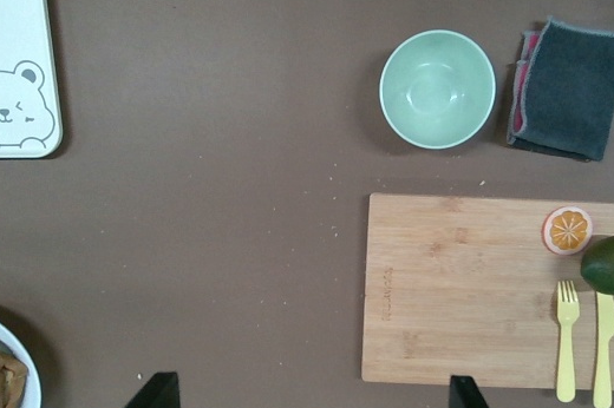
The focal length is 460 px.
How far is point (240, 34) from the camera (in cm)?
51.5
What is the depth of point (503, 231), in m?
0.53
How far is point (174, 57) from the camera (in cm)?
52.2
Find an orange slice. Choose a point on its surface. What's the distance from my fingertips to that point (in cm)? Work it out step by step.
Where the fingertips would meet: pixel (318, 386), depth ≈ 16.4 cm
Orange slice: pixel (567, 229), depth ≈ 52.6 cm
Ahead = object depth − fingertip depth = 52.6 − 16.4 = 36.2 cm
Right of the fingertips ≈ 26.3 cm
Down from the fingertips ≈ -4.9 cm
Straight-line distance = √(ahead² + right² + down²) = √(36.2² + 26.3² + (-4.9)²) = 45.0 cm
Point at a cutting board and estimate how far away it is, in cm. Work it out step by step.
Position in the image: (459, 282)
Edges: (502, 385), (509, 199)
Size in pixels = √((509 − 502)² + (385 − 199)²) = 186 px
Actual size ≈ 23.4 cm
Depth = focal length × actual size ÷ size in pixels = 460 × 23.4 ÷ 186 = 57.9 cm
